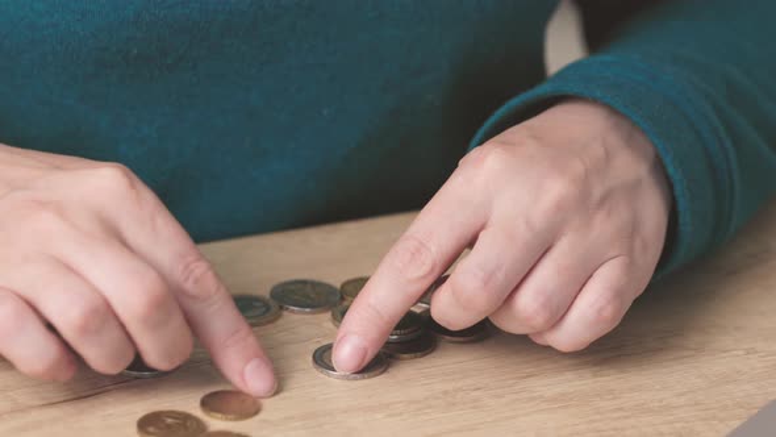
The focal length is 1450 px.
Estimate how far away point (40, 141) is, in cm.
62.1
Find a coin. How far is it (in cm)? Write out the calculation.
Position in the image: (333, 373)
Opposite edges: (313, 361), (387, 367)
Apparent size = √((387 − 313)² + (367 − 361)²) = 74 px
Real size ≈ 2.5 cm
Depth = focal length × real size / apparent size = 1450 × 2.5 / 74 = 49.0 cm
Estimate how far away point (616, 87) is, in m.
0.551
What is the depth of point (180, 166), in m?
0.647
